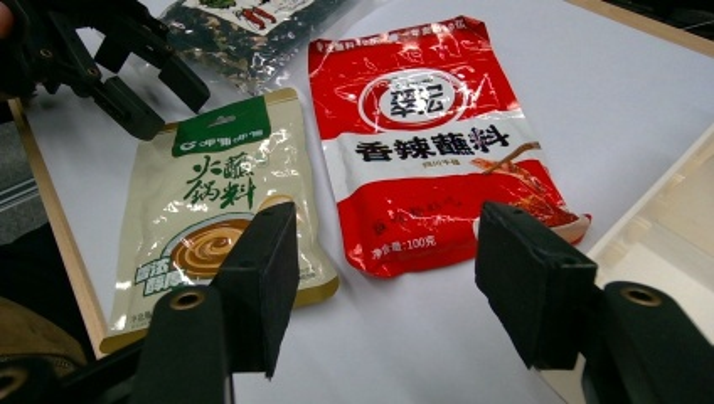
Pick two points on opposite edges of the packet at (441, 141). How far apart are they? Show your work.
Physical span ≈ 15.1 cm
Edges: (328, 162), (528, 125)
Apparent span = √((528 − 328)² + (162 − 125)²) = 203 px
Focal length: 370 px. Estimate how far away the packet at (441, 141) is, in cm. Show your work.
Distance = focal length × physical span ÷ apparent span = 370 × 15.1 ÷ 203 = 27.5 cm
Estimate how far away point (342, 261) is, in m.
0.219
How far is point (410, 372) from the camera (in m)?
0.181
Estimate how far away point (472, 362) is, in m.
0.183
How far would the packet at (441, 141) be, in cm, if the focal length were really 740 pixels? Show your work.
Distance = focal length × physical span ÷ apparent span = 740 × 15.1 ÷ 203 = 55.0 cm
